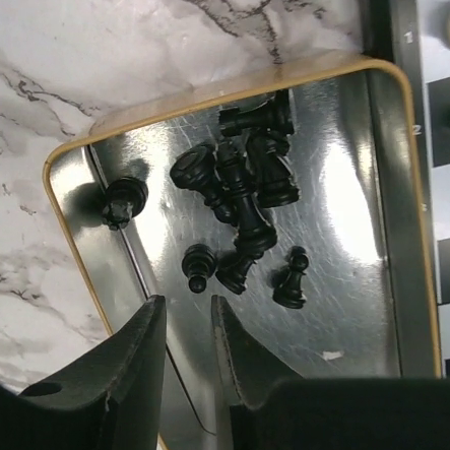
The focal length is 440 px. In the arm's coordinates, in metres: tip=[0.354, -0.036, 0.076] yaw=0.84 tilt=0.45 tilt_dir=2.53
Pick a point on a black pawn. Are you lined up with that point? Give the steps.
Black pawn: at (200, 261)
Where the gripper would land: (199, 239)
Offset right in the picture ≈ 0.001 m
Offset up in the picture ≈ -0.009 m
Picture right, in the arm's axes = (cos(yaw), sin(yaw)) = (cos(0.84), sin(0.84)) = (0.667, 0.745)
Picture up, in the arm's axes = (-sin(yaw), cos(yaw)) = (-0.745, 0.667)
Move = offset right × picture right + offset up × picture up = 0.001 × (0.667, 0.745) + (-0.009) × (-0.745, 0.667) = (0.007, -0.005) m
New position = tip + move = (0.354, -0.036) + (0.007, -0.005) = (0.361, -0.041) m
Length of the move = √(0.007² + (-0.005)²) = 0.009 m
Lined up (within 0.02 m)? 0.009 < 0.02, so yes
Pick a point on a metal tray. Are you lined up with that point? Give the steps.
Metal tray: at (362, 332)
Where the gripper would land: (199, 239)
Offset right in the picture ≈ 0.081 m
Offset up in the picture ≈ -0.048 m
Picture right, in the arm's axes = (cos(yaw), sin(yaw)) = (cos(0.84), sin(0.84)) = (0.667, 0.745)
Picture up, in the arm's axes = (-sin(yaw), cos(yaw)) = (-0.745, 0.667)
Move = offset right × picture right + offset up × picture up = 0.081 × (0.667, 0.745) + (-0.048) × (-0.745, 0.667) = (0.090, 0.028) m
New position = tip + move = (0.354, -0.036) + (0.090, 0.028) = (0.444, -0.008) m
Length of the move = √(0.090² + 0.028²) = 0.094 m
Lined up (within 0.02 m)? 0.094 ≥ 0.02, so no
